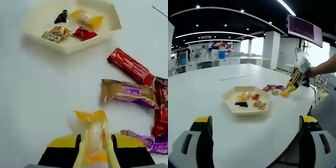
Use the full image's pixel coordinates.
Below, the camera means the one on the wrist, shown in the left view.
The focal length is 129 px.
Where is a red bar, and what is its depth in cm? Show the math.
Position in the image: (130, 66)
Edges: (111, 53), (152, 83)
Size in pixels = sqrt((152 - 111)^2 + (83 - 53)^2) = 51 px
Physical size: about 8.3 cm
Depth = focal length * physical size / size in pixels = 129 * 8.3 / 51 = 21.0 cm
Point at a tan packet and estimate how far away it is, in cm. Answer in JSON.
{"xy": [126, 91], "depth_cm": 17.3}
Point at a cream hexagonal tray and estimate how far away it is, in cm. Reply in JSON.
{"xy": [34, 23], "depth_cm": 24.4}
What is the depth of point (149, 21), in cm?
33.0
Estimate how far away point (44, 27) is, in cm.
25.6
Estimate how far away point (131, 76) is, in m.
0.21
